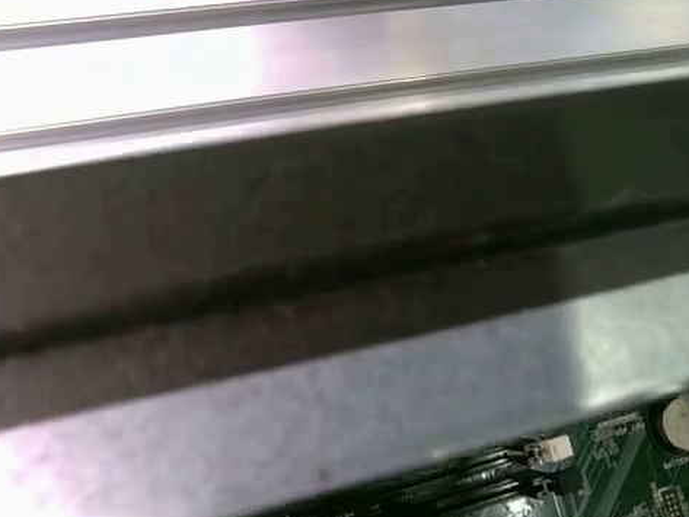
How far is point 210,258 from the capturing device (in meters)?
0.029

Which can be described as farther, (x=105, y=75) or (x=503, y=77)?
(x=503, y=77)

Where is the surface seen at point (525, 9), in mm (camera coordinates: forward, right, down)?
(246, 76, -104)

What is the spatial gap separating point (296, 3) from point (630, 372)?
23.0 centimetres

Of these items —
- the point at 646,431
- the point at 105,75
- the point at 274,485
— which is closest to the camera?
the point at 274,485

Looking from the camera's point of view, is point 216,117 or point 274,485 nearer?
point 274,485

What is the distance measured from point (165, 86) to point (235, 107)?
0.026 meters

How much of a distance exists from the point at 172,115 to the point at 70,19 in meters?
0.051

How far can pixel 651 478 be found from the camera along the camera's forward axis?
0.180m

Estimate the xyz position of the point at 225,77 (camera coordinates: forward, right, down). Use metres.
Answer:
(0.220, -0.044, -0.066)

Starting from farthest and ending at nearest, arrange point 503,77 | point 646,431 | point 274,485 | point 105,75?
point 503,77
point 105,75
point 646,431
point 274,485

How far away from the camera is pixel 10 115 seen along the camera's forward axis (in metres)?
0.206

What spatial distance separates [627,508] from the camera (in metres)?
0.176

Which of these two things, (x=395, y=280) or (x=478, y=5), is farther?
(x=478, y=5)

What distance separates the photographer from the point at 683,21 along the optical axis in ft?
0.834

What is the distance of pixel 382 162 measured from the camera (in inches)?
1.20

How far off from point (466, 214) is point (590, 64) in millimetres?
246

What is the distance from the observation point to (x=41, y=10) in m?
0.217

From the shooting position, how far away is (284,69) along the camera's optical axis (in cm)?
22.4

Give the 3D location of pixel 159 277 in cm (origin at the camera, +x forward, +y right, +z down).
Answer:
(2.9, -0.9, 0.1)

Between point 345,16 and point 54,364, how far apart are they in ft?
0.753

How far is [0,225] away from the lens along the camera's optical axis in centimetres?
2.8

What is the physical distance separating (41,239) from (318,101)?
8.01 inches
